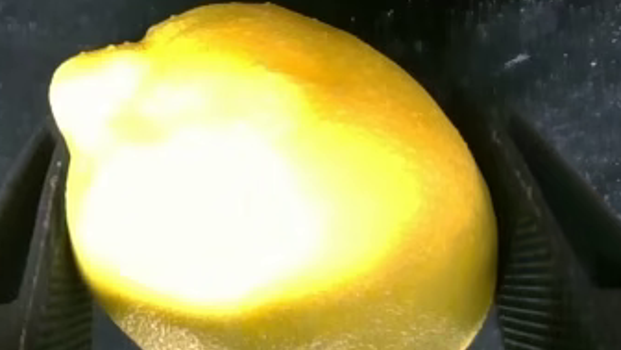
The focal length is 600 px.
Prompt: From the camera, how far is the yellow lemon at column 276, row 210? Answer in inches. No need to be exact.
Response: 3 in

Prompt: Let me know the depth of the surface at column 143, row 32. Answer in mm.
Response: 114 mm

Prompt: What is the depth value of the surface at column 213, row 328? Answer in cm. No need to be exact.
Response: 9 cm

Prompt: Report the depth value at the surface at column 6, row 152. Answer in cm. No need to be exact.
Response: 13 cm

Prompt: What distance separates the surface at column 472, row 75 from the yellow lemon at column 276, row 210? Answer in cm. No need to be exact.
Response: 7 cm

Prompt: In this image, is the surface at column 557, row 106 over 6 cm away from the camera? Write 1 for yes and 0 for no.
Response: 1

